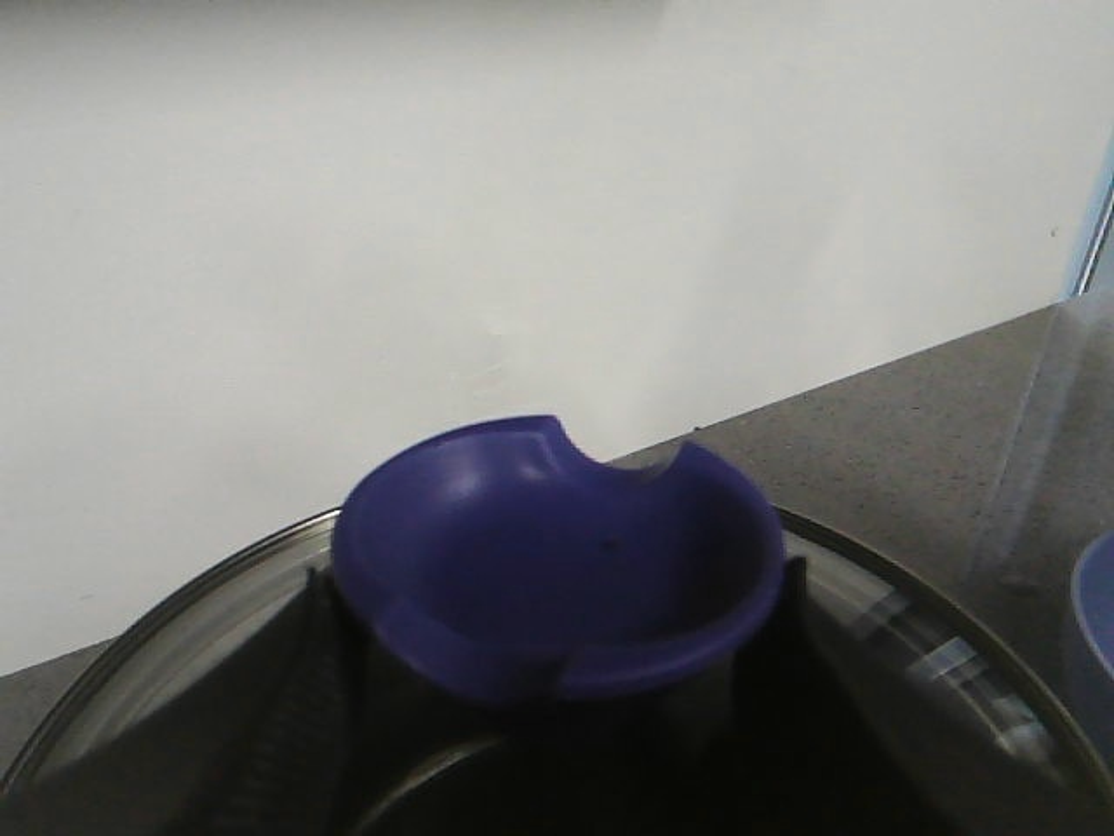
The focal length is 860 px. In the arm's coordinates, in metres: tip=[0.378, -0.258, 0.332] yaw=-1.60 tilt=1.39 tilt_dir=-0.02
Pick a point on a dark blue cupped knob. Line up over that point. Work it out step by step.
Dark blue cupped knob: pixel (557, 565)
Spot straight below the gripper: (555, 627)
Gap right in the image ≈ 0.001 m
Gap up in the image ≈ 0.005 m
Image right, in the arm's axes = (cos(yaw), sin(yaw)) = (cos(-1.60), sin(-1.60)) = (-0.029, -1.000)
Image up, in the arm's axes = (-sin(yaw), cos(yaw)) = (1.000, -0.029)
Move = gap right · image right + gap up · image up = 0.001 · (-0.029, -1.000) + 0.005 · (1.000, -0.029) = (0.005, -0.001) m
Target = tip + move = (0.378, -0.258) + (0.005, -0.001) = (0.383, -0.259) m
Length of the move = √(0.005² + (-0.001)²) = 0.005 m
Lined up to begin with (within 0.02 m)? 0.005 < 0.02, so yes
